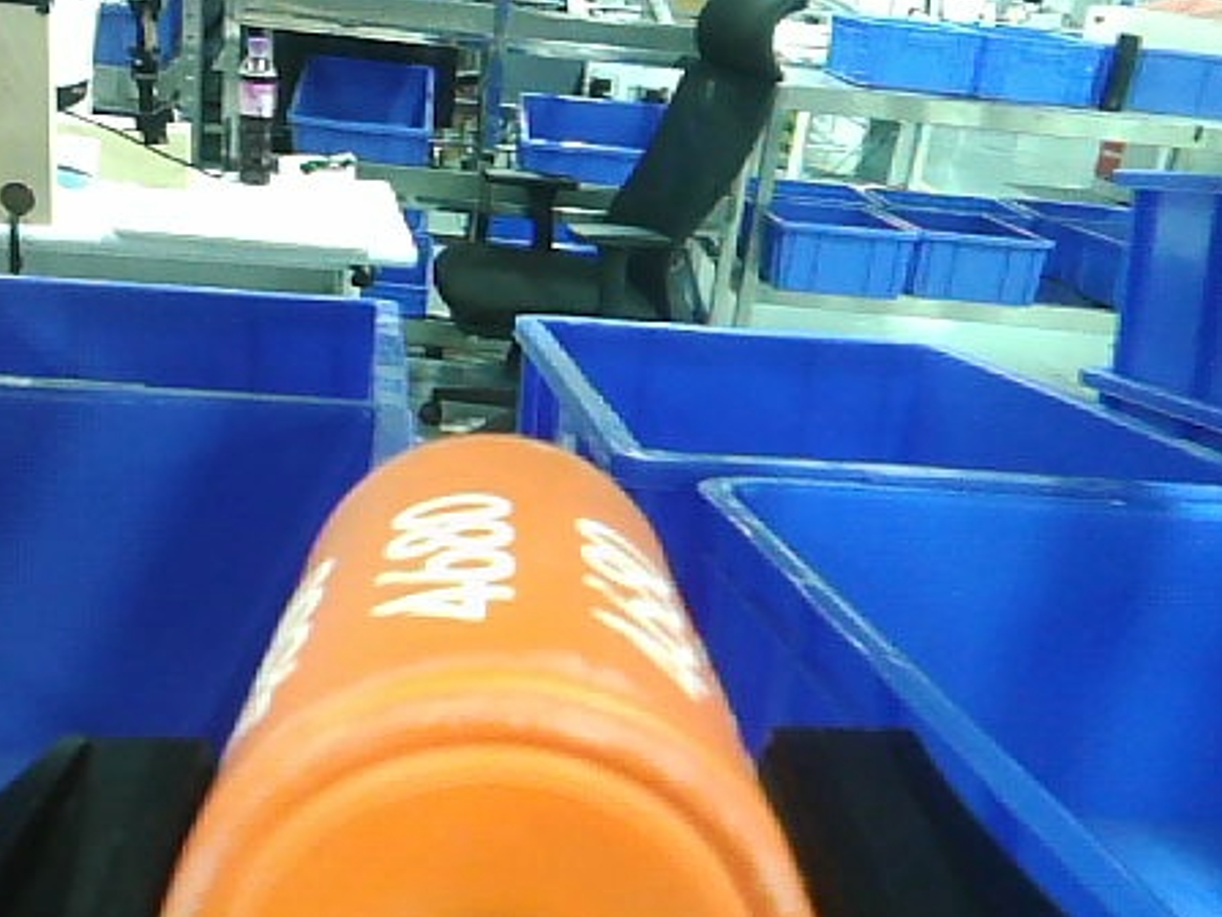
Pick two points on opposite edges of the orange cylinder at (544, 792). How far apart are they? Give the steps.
Real size ≈ 4.0 cm
Endpoints: (208, 792), (765, 792)
Size in pixels = 765 − 208 = 557 px
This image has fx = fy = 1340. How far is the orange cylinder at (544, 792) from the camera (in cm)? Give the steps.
Distance = focal length × real size / size in pixels = 1340 × 4.0 / 557 = 9.6 cm
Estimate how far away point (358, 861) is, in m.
0.091
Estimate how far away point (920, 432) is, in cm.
101.2
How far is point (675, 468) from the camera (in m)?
0.599
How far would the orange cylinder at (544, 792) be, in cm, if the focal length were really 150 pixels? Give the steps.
Distance = focal length × real size / size in pixels = 150 × 4.0 / 557 = 1.1 cm
